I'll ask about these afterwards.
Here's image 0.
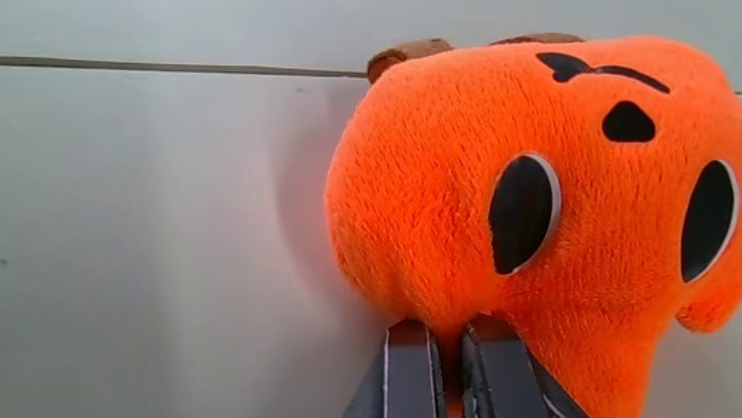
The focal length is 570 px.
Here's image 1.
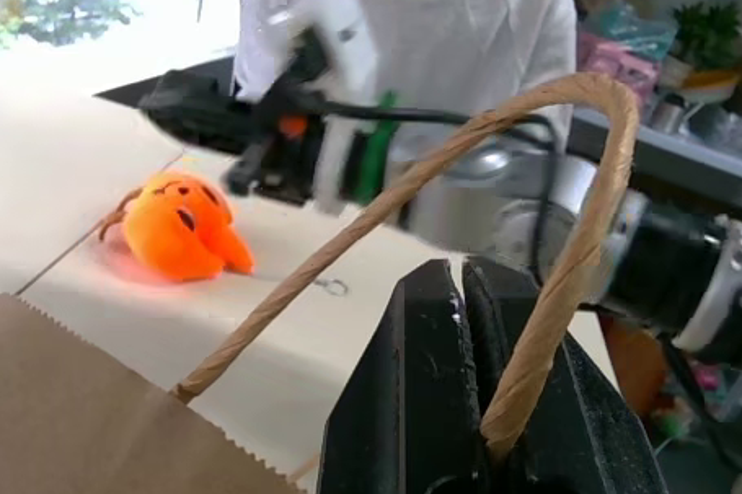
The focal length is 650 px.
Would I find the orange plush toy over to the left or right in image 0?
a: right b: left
a

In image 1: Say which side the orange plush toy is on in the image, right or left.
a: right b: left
b

